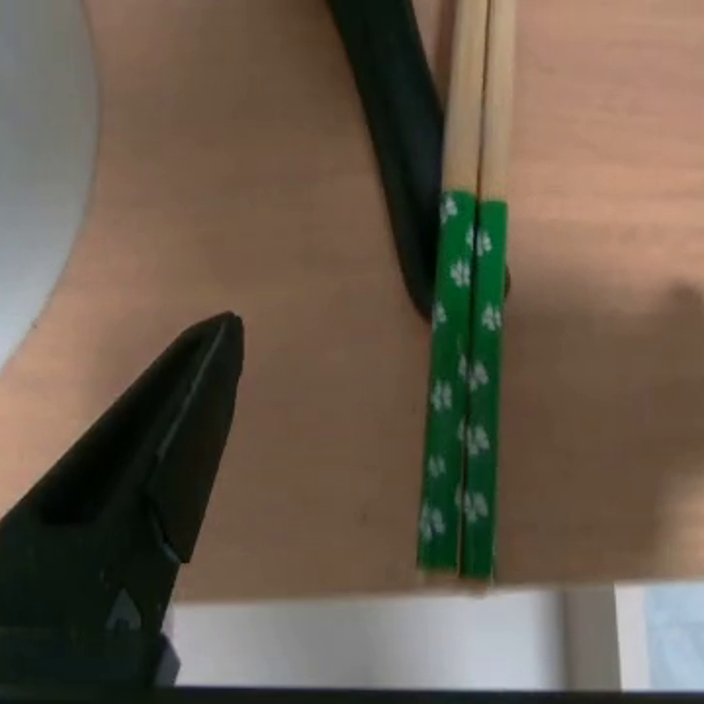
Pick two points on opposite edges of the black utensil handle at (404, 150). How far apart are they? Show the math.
True span ≈ 1.5 cm
Endpoints: (376, 158), (440, 141)
Span in pixels = √((440 − 376)² + (158 − 141)²) = 66 px
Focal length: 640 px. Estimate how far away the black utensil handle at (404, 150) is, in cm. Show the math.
Distance = focal length × true span / span in pixels = 640 × 1.5 / 66 = 14.5 cm
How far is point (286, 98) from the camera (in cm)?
14.8
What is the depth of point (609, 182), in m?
0.149
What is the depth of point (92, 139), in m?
0.144
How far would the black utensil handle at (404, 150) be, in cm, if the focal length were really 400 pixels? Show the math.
Distance = focal length × true span / span in pixels = 400 × 1.5 / 66 = 9.1 cm
